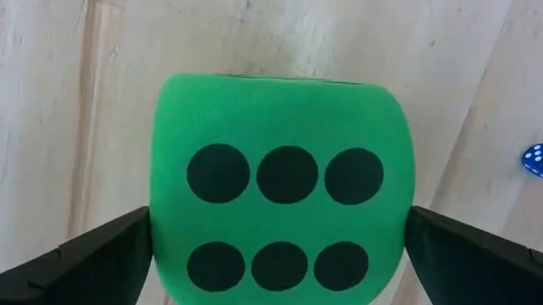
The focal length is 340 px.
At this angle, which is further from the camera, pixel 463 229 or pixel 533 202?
pixel 533 202

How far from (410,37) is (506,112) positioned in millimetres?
65

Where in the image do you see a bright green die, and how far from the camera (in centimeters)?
(278, 208), 9.3 centimeters

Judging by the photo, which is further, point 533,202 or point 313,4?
point 533,202

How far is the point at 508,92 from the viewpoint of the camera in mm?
178

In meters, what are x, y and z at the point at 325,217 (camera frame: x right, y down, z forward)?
(0.015, 0.018, 0.095)

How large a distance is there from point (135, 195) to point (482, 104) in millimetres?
181

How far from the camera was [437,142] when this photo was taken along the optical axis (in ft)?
0.590

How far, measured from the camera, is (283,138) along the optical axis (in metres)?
0.090

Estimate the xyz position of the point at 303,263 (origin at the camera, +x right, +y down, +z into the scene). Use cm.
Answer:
(0.9, 3.2, 9.7)

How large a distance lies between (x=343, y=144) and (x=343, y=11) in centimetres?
9.2

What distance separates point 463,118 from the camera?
0.585ft

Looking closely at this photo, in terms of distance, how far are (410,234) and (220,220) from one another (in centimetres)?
5.7

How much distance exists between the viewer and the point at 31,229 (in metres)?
0.165

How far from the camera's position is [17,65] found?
0.146m

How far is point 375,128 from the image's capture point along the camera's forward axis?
9.5 centimetres

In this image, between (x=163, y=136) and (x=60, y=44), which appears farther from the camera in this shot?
(x=60, y=44)

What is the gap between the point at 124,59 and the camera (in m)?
0.152
